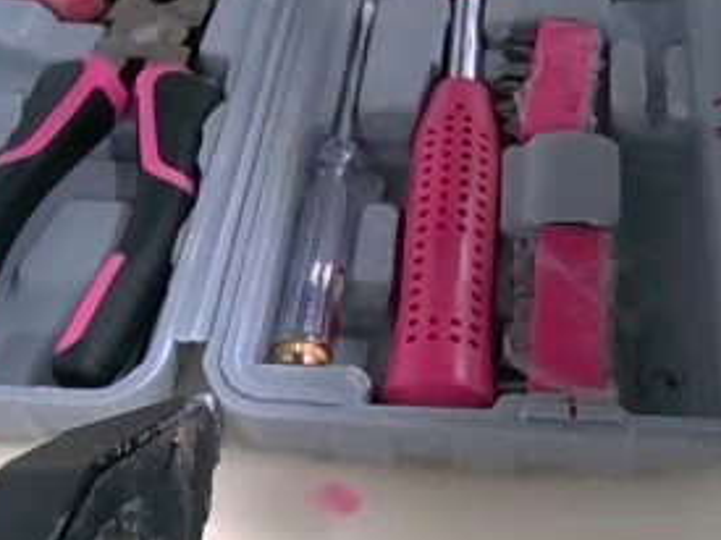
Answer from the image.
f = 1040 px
* **depth reading for the thin tester at pixel (326,231):** 0.243 m
* **farther object (the point at (719,415) | the bit block at pixel (551,192)):** the bit block at pixel (551,192)
* **the point at (604,281) depth (from camera):** 0.227 m
